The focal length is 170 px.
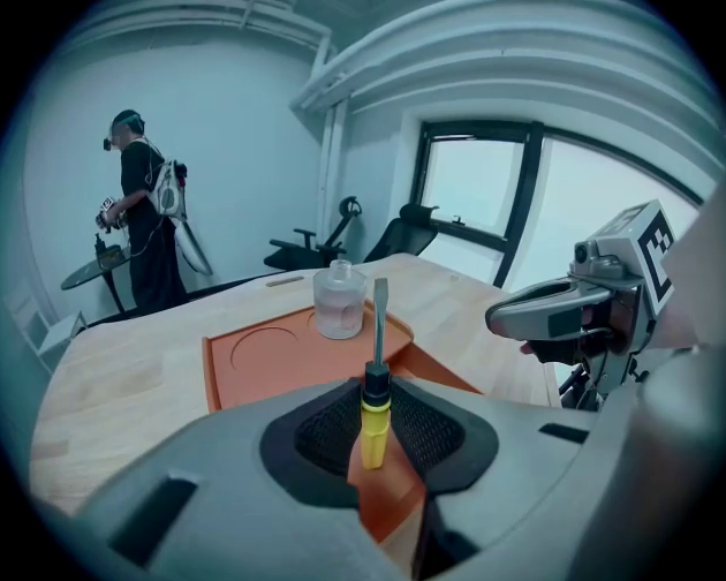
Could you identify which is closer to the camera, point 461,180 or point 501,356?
point 501,356

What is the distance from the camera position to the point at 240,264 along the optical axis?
166.4 cm

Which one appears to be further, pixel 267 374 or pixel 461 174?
pixel 461 174

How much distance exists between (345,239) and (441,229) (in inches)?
39.12

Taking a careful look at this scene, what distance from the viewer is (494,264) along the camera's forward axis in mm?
1084

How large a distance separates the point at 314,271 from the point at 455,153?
1.460 m

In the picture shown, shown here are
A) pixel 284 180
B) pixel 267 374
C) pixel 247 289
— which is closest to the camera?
pixel 267 374

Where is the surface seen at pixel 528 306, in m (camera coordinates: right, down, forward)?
(0.130, 0.012, 0.105)

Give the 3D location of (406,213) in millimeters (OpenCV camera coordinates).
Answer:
(315, -565, 1199)

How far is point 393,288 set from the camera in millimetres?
522

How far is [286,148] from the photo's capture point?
4.690ft

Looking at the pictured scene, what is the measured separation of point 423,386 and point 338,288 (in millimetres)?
129

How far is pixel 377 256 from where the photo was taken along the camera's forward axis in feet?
4.188

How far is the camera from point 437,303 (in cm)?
47.4

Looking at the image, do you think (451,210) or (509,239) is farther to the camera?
(451,210)

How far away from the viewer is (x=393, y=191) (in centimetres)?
127.7

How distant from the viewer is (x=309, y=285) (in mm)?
483

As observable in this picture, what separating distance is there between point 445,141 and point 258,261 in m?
2.157

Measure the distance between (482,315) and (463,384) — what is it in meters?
0.345

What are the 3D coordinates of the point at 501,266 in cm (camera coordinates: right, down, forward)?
(95.3, -16.6, 100.1)

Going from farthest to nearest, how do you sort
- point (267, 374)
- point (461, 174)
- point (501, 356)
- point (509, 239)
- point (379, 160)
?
point (379, 160), point (461, 174), point (509, 239), point (501, 356), point (267, 374)

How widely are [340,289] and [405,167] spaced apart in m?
1.493

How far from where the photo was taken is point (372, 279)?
56.6 cm
